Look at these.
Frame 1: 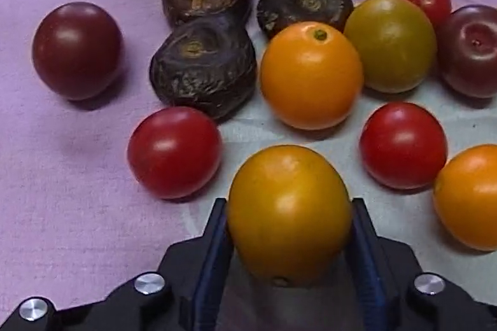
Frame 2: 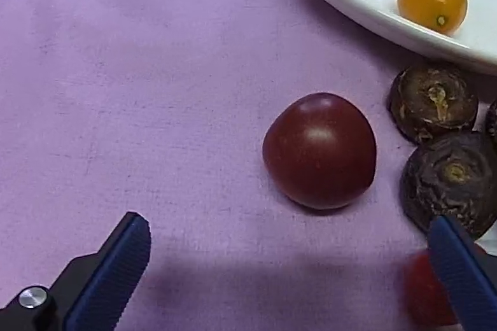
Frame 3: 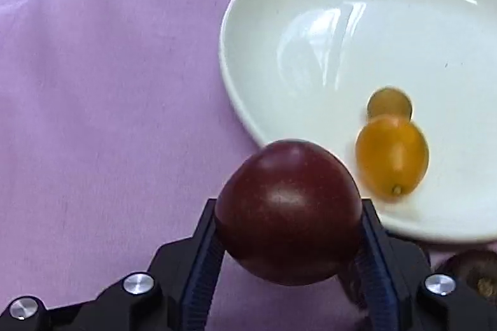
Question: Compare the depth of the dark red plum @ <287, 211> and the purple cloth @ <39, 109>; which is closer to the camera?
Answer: dark red plum

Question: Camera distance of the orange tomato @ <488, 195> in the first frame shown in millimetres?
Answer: 104

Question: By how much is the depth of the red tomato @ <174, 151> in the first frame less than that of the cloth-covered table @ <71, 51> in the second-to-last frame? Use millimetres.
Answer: 70

